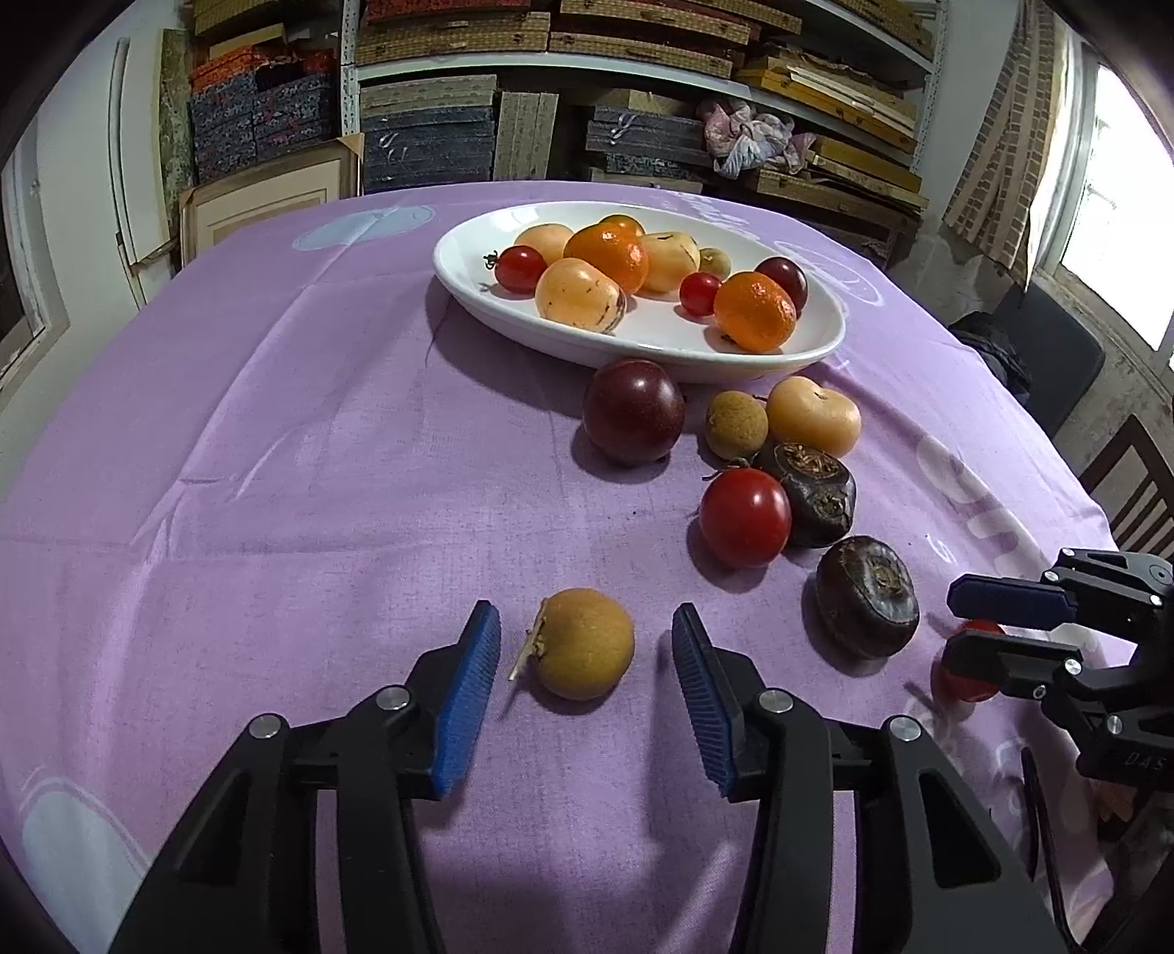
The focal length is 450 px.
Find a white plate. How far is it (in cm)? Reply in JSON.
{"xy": [822, 353], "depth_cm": 19.0}
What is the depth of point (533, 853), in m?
0.09
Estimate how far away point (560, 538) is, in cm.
15.4
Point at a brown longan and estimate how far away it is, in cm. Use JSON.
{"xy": [584, 643], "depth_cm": 10.6}
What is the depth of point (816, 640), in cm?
13.6
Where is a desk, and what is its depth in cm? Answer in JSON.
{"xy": [293, 470], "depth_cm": 15.9}
